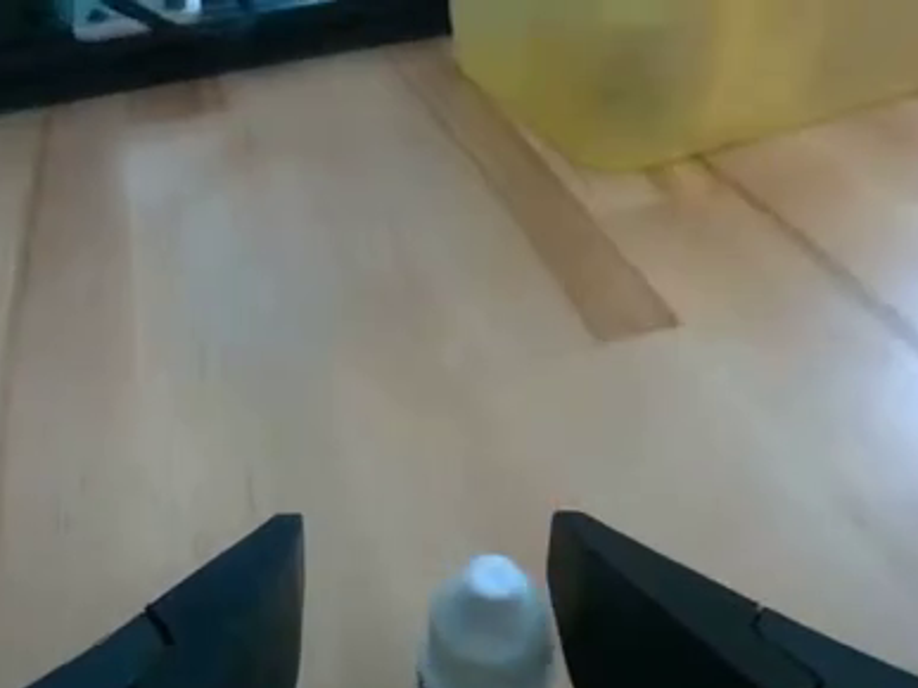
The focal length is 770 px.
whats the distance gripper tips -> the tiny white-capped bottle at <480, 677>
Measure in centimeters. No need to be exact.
2
